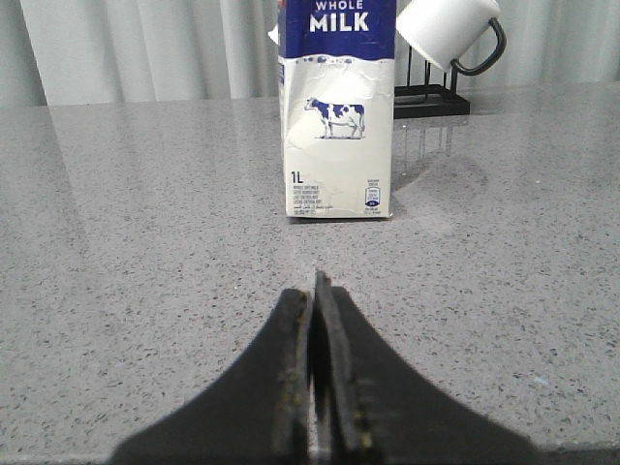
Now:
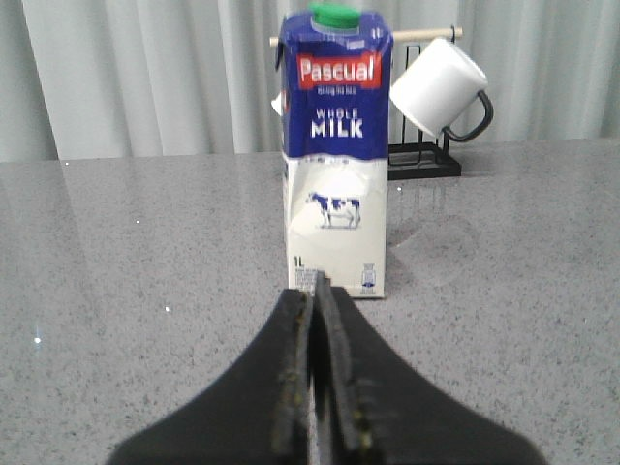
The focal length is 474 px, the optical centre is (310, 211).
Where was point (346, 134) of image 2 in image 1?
[349, 28]
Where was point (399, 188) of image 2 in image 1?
[404, 125]
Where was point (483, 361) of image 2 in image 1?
[498, 273]
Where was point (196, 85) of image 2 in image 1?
[189, 25]
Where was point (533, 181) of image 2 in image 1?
[546, 117]
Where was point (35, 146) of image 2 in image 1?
[22, 91]
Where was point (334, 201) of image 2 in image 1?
[336, 107]
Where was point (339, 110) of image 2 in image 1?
[342, 1]
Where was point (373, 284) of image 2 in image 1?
[377, 202]
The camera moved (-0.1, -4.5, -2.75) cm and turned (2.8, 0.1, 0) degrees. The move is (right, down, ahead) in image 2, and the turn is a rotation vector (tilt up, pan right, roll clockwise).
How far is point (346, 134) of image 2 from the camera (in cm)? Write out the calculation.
Same point in image 1: (349, 28)
Lens distortion: small
Without the rotation = (349, 28) rotated by (-2.8, -0.1, 0) degrees = (347, 54)
Parallax in y = 54 - 134 = -80 px
Pixels from centre = 54 - 211 = -157 px
Depth = (focal length * move down - pixels from centre * move ahead) / parallax = (474 * (-4.5) - (-157) * (-2.75)) / (-80) = (-2133 - 431.75) / (-80) = -2564.75 / (-80) = 32.1 cm
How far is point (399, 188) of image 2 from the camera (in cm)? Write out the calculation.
Same point in image 1: (404, 125)
Lens distortion: small
Without the rotation = (404, 125) rotated by (-2.8, -0.1, 0) degrees = (402, 149)
Parallax in y = 149 - 188 = -39 px
Pixels from centre = 149 - 211 = -62 px
Depth = (focal length * move down - pixels from centre * move ahead) / parallax = (474 * (-4.5) - (-62) * (-2.75)) / (-39) = (-2133 - 170.5) / (-39) = -2303.5 / (-39) = 59.1 cm
